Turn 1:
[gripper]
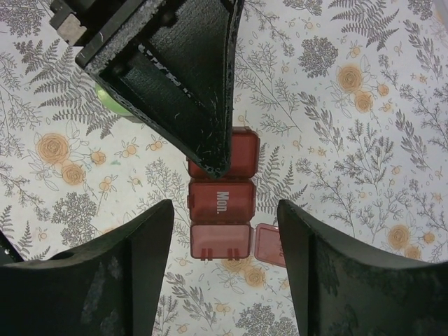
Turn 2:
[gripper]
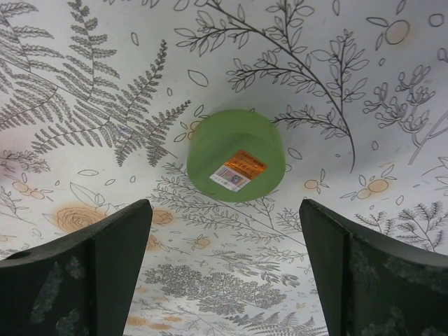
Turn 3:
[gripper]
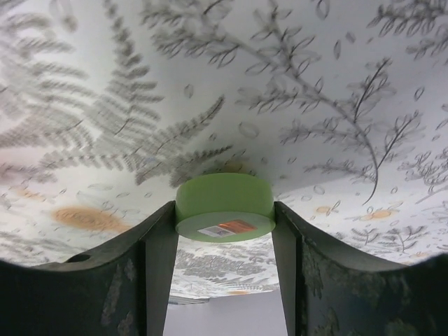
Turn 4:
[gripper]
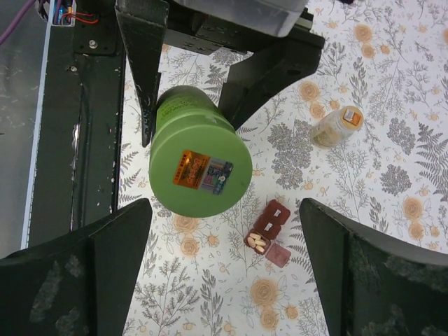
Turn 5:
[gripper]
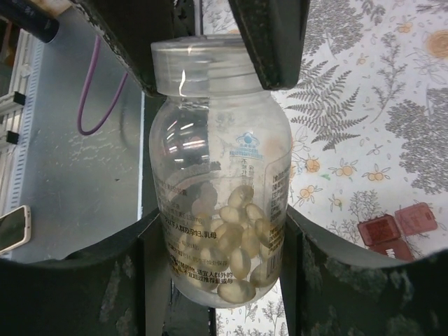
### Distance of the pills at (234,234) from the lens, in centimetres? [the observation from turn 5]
approx. 9.2 cm

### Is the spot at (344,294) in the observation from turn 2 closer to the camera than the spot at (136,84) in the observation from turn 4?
yes

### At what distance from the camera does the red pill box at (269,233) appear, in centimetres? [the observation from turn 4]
approx. 43.8 cm

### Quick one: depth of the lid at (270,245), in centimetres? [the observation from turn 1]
approx. 17.2 cm

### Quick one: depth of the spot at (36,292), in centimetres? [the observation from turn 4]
approx. 6.2 cm

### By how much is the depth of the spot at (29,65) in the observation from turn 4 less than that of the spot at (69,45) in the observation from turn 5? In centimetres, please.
21.7 cm

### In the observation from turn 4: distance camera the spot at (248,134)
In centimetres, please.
approx. 48.6 cm

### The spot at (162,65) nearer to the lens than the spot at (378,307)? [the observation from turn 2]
no

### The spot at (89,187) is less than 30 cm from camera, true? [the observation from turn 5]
no

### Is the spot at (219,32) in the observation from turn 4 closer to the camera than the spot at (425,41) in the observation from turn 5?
yes

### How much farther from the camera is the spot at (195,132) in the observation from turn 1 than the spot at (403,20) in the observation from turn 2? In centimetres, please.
3.3 cm

